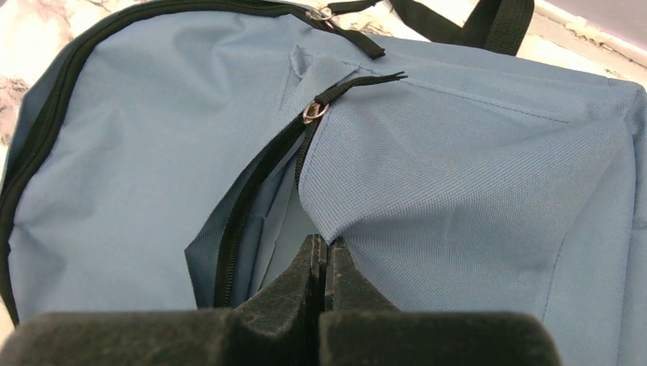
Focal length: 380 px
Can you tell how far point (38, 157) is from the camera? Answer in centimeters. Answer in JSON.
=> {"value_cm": 26.6}
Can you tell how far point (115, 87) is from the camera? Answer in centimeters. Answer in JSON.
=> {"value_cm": 27.2}
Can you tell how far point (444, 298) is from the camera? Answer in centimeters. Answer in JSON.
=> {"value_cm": 17.5}
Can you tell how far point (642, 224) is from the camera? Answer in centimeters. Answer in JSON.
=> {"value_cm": 20.2}
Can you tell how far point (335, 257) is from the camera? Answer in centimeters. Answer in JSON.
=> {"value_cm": 11.5}
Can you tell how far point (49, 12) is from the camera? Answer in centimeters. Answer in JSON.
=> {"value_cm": 46.2}
